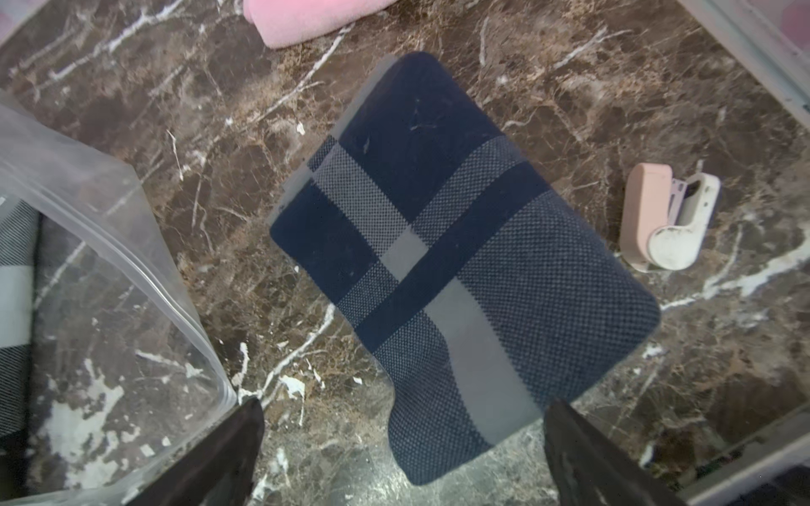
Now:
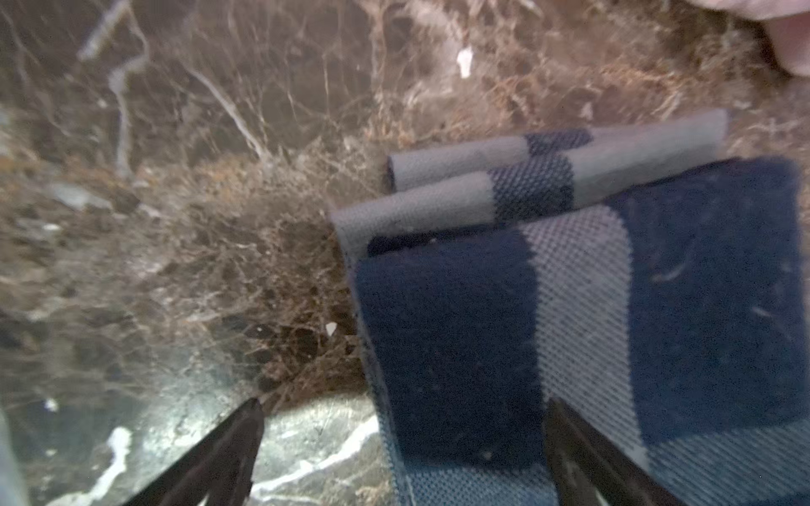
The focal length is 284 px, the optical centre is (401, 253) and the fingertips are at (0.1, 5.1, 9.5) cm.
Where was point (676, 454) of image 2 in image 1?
[424, 217]
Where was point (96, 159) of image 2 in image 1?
[205, 253]
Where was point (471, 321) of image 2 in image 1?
[310, 221]
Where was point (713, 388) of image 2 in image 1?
[421, 174]
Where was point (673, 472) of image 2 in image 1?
[424, 225]
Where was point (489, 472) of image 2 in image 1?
[359, 282]
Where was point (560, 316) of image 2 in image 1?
[340, 195]
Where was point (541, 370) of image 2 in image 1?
[352, 222]
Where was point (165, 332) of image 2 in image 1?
[242, 300]
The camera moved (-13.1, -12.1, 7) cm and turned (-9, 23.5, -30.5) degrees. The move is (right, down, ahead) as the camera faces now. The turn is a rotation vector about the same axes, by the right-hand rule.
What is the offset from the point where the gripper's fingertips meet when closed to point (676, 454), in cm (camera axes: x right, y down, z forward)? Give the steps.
Same point in image 1: (424, 217)
Lens distortion: small
With the camera's turn undone = (424, 217) rotated by (9, -23.5, 30.5) degrees = (338, 156)
Disparity in x = 338 - 676 = -338 px
Pixels from centre = 338 - 401 = -63 px
Depth = (focal length * move right - pixels from centre * move ahead) / disparity = (284 * (-13.1) - (-63) * 7) / (-338) = (-3720.4 - (-441)) / (-338) = -3279.4 / (-338) = 9.7 cm
Right of the camera ~ 9.4 cm
Down from the camera ~ 6.4 cm
From the fingertips = (right, down, depth) - fingertips = (9.4, 6.4, 9.7) - (0.1, 5.1, 9.5) = (9.3, 1.3, 0.2) cm
Between the fingers? no
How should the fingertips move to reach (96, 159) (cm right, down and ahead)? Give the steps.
Same point in image 1: (205, 253)
Lens distortion: small
With the camera's turn undone = (205, 253) rotated by (9, -23.5, 30.5) degrees = (-2, -8)
Disparity in y = -8 - 159 = -167 px
Pixels from centre = -8 - 253 = -261 px
Depth = (focal length * move down - pixels from centre * move ahead) / disparity = (284 * (-12.1) - (-261) * 7) / (-167) = (-3436.4 - (-1827)) / (-167) = -1609.4 / (-167) = 9.6 cm
Right of the camera ~ -10.4 cm
Down from the camera ~ -3.0 cm
From the fingertips = (right, down, depth) - fingertips = (-10.4, -3.0, 9.6) - (0.1, 5.1, 9.5) = (-10.5, -8.1, 0.1) cm
Between the fingers? no
